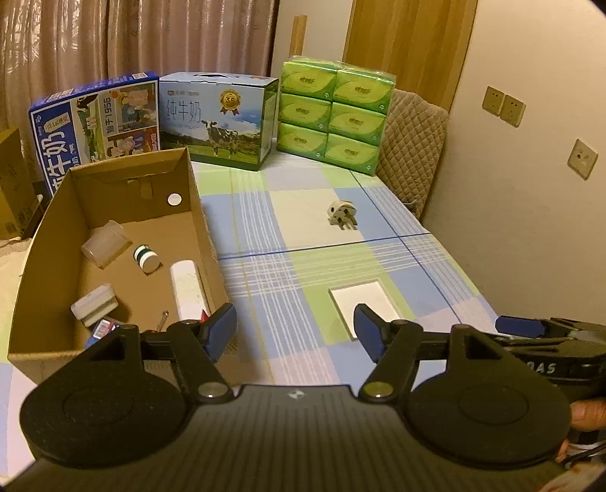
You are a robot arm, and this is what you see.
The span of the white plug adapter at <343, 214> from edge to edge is fifty-five millimetres.
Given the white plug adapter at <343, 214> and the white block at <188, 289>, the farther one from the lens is the white plug adapter.
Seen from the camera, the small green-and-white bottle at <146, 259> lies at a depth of three hundred sixty-two millimetres.
